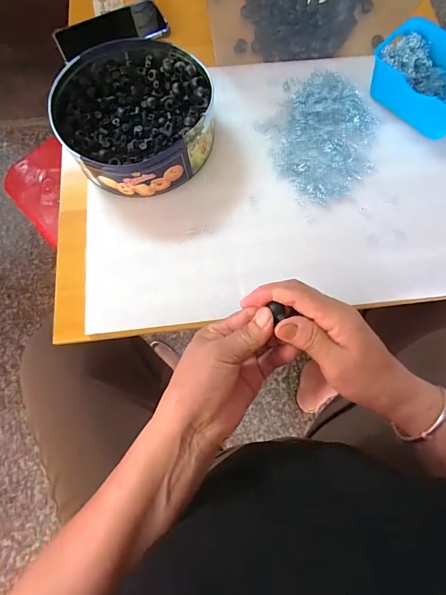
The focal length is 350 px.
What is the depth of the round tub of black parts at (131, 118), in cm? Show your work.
Edges: (48, 118), (212, 118)
Physical size ≈ 21.4 cm
Apparent size = 212 - 48 = 164 px
Distance from the camera = focal length * physical size / apparent size = 350 * 21.4 / 164 = 45.7 cm
